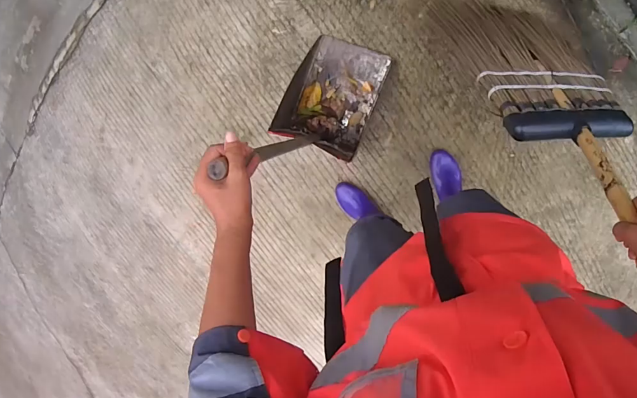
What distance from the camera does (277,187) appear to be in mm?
1334

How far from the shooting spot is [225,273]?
41.4 centimetres

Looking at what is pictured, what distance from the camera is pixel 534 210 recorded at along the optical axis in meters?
1.17

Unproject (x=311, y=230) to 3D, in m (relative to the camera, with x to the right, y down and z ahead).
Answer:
(-0.024, 0.105, 1.327)

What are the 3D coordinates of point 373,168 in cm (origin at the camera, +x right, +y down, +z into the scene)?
(17.3, -9.7, 124.4)

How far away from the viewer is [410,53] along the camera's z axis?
43.80 inches

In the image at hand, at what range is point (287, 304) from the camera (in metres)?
1.44

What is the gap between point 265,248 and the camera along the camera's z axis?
55.35 inches

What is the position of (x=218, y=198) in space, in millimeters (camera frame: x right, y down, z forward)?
(-116, -2, 444)

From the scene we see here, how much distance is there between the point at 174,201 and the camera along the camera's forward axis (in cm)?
140.2

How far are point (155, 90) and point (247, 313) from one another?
1.18 m

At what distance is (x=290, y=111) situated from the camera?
118.7 centimetres

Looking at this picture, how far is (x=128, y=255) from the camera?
1.54m

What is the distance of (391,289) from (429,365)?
0.870 feet
